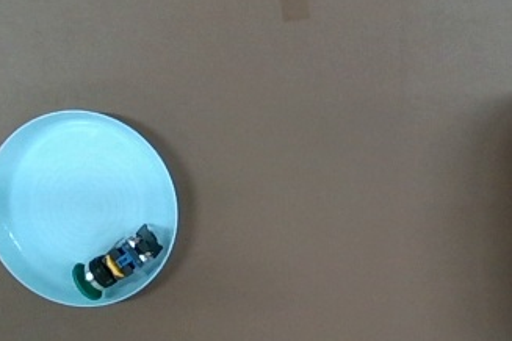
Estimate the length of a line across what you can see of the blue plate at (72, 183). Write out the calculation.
Real span ≈ 18.1 cm
Opposite edges: (80, 111), (80, 305)
Span in the image = 305 - 111 = 194 px
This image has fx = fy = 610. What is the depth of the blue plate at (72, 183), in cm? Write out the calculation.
Depth = focal length · real span / span in the image = 610 · 18.1 / 194 = 56.9 cm
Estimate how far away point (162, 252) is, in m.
0.56
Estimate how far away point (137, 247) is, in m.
0.54
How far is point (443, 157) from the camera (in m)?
0.54
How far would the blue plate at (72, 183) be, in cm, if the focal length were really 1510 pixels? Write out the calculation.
Depth = focal length · real span / span in the image = 1510 · 18.1 / 194 = 140.9 cm
